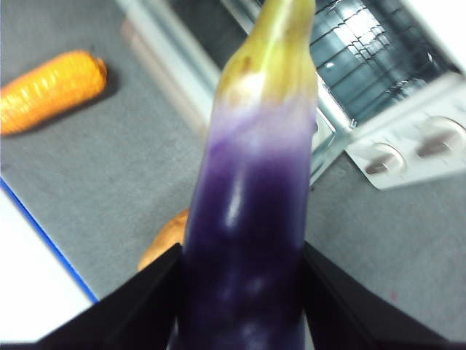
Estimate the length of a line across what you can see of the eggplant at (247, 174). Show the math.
Real size ≈ 3.3 cm
Endpoints: (200, 172), (309, 178)
Apparent size = √((309 − 200)² + (178 − 172)²) = 109 px
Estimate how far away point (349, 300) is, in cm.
8.0
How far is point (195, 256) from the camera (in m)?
0.093
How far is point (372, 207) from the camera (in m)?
0.413
